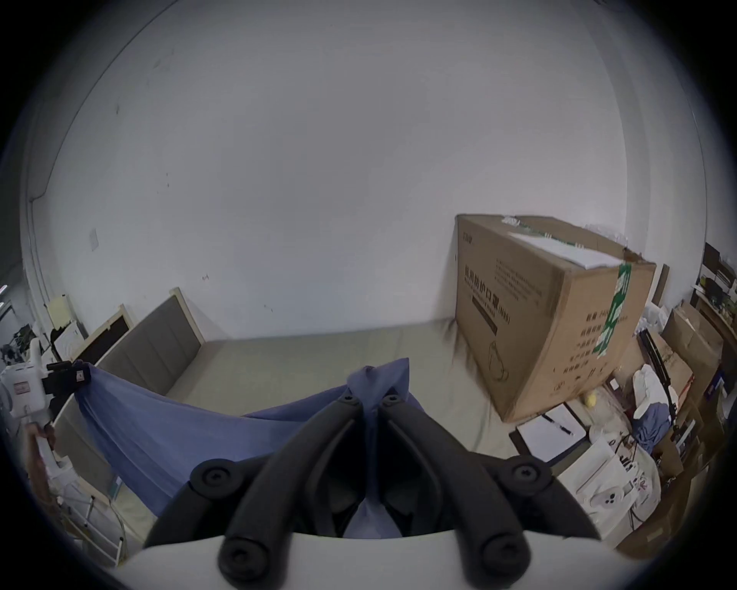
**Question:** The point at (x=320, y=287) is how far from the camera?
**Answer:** 988mm

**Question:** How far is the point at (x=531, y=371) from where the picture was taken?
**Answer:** 410mm

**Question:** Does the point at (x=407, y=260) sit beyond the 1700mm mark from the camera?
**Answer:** no

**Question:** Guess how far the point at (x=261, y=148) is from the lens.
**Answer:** 699mm

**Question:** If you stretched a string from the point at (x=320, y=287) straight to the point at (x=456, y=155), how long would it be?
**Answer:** 819mm

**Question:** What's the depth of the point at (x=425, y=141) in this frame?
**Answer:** 692mm

